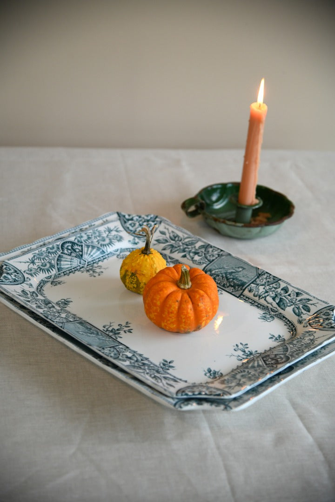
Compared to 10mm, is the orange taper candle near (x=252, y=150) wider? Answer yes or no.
Yes.
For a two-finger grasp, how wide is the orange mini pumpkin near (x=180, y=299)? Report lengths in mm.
Roughly 86mm.
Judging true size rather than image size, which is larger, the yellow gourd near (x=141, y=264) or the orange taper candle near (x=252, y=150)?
The orange taper candle.
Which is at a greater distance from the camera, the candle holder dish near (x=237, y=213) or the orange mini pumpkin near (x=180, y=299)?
The candle holder dish.
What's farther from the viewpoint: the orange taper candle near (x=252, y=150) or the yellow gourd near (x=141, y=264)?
The orange taper candle.
